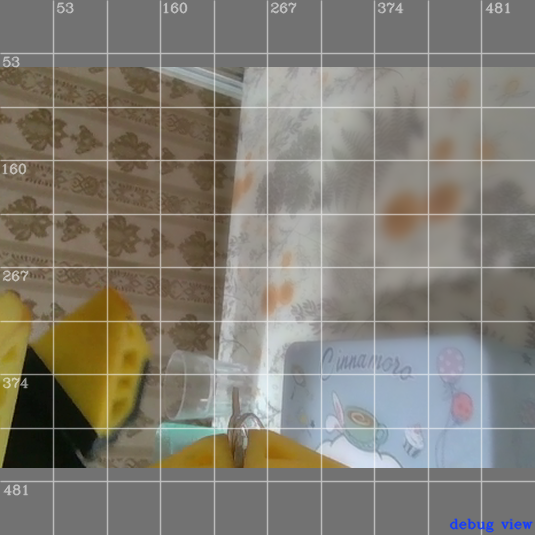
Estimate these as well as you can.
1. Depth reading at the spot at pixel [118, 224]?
699 mm
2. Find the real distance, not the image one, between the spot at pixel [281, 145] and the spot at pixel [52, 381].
455 mm
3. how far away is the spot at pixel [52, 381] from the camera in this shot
196 mm
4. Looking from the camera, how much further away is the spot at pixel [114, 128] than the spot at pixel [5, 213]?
97 mm
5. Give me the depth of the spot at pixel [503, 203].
294 mm
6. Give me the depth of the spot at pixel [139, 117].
743 mm
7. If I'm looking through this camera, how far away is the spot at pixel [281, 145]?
584 mm
